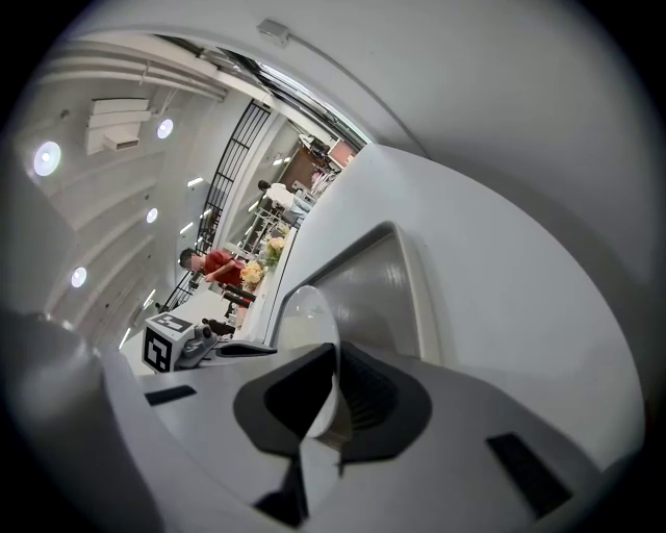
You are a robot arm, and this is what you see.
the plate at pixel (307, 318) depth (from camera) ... 15.0 cm.
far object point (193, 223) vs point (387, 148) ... Point (193, 223).
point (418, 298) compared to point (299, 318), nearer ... Point (418, 298).
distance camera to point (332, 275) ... 25.5 cm.
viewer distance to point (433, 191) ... 17.6 cm.
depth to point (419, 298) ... 10.7 cm.
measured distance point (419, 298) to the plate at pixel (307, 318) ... 10.4 cm.
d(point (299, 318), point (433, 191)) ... 22.7 cm.
